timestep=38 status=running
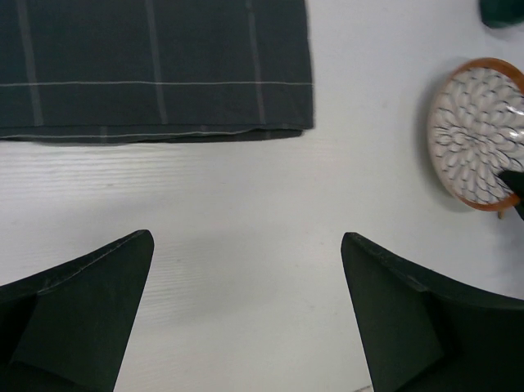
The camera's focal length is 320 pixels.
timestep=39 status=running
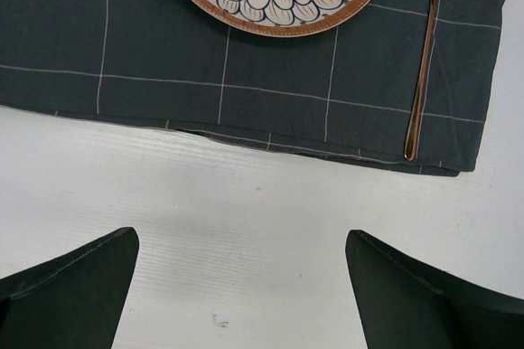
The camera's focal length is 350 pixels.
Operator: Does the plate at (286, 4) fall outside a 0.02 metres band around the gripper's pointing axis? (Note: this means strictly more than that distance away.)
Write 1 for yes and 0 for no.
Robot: 1
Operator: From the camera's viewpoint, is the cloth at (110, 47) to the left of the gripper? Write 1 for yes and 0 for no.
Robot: 1
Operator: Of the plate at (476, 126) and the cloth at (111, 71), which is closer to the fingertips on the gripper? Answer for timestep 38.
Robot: cloth
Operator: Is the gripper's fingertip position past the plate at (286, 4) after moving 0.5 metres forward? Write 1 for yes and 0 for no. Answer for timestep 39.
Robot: 1
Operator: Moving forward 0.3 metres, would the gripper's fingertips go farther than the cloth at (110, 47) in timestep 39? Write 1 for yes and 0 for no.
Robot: 1
